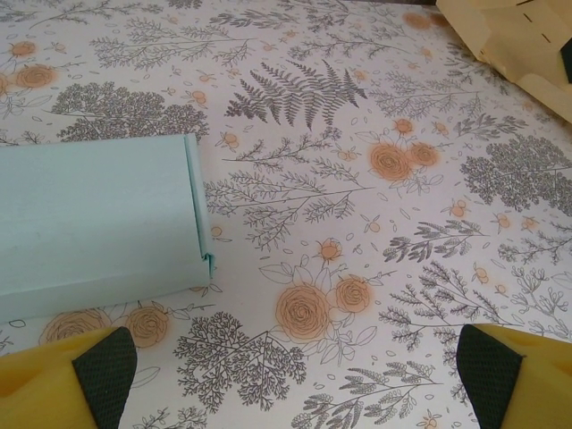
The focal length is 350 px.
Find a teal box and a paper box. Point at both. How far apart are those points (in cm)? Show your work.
Teal box: at (104, 219), depth ≈ 21.1 cm
Paper box: at (521, 36), depth ≈ 48.5 cm
Gap in the image plane ≈ 50.8 cm
Depth gap = 48.5 - 21.1 = 27.4 cm
Distance = sqrt(gap in the image plane^2 + depth gap^2) = sqrt(50.8^2 + 27.4^2) = 57.7 cm
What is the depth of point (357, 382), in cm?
23.4
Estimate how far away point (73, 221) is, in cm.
20.7
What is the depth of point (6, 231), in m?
0.197
